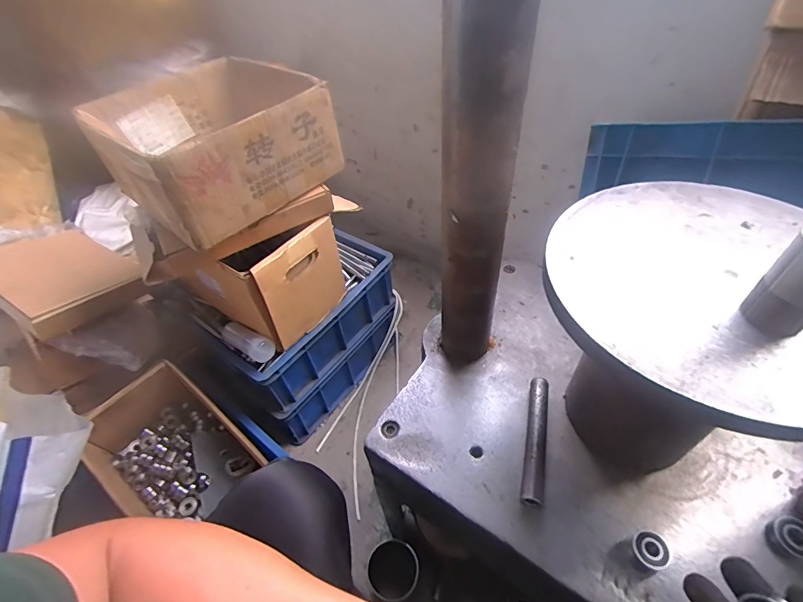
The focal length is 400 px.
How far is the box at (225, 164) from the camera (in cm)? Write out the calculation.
Edge pixels: (108, 171), (330, 94)
Real size ≈ 38.2 cm
Size in the image = sqrt((330 - 108)^2 + (171 - 94)^2) = 235 px
Distance from the camera = focal length * real size / size in the image = 400 * 38.2 / 235 = 65.0 cm
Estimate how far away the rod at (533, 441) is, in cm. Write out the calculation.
Edge pixels: (538, 377), (532, 505)
Real size ≈ 14.2 cm
Size in the image = sqrt((538 - 532)^2 + (505 - 377)^2) = 128 px
Distance from the camera = focal length * real size / size in the image = 400 * 14.2 / 128 = 44.4 cm
